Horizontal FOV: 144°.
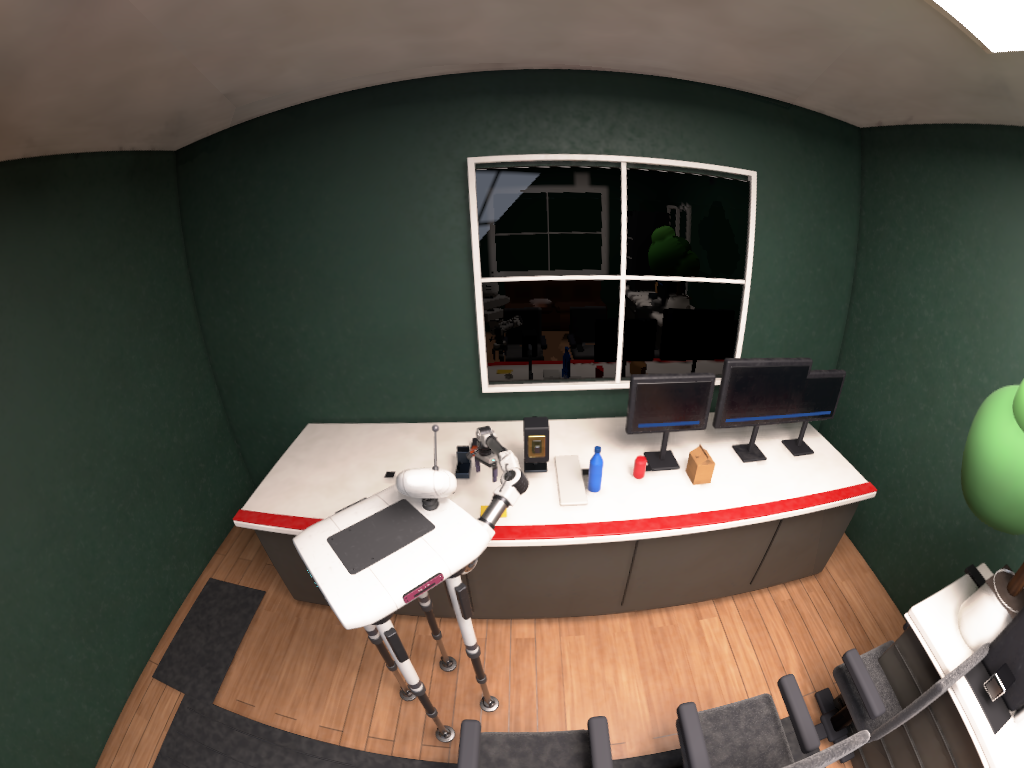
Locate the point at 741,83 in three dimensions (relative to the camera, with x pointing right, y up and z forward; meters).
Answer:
(1.348, 1.765, 1.675)

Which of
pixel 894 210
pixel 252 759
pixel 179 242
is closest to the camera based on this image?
pixel 252 759

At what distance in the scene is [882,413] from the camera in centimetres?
203.1

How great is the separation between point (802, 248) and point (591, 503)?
2.224m

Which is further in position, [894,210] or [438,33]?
[894,210]

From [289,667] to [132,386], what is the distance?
1981mm

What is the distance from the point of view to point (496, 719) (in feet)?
5.082

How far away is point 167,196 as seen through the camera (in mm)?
1959

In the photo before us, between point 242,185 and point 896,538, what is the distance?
5.021 meters

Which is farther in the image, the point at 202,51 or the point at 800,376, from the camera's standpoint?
the point at 800,376

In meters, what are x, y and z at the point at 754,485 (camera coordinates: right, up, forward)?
(1.340, -0.561, 1.938)

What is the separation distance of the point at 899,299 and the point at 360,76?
357.0 centimetres

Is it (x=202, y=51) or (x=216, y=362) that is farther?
(x=216, y=362)

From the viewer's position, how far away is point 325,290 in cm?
240.9

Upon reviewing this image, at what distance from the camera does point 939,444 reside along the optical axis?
147.8cm

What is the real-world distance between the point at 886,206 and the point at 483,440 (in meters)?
3.046

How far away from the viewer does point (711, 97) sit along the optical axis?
184.5 centimetres

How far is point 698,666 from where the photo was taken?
1700 millimetres

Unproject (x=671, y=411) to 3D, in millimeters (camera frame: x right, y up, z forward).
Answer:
(846, -146, 2053)

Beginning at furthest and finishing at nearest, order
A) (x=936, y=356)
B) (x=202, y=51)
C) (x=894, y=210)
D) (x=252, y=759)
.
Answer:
1. (x=894, y=210)
2. (x=936, y=356)
3. (x=252, y=759)
4. (x=202, y=51)

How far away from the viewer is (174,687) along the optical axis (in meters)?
1.351

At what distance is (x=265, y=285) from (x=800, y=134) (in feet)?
12.334

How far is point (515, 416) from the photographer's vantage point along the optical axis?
2771mm
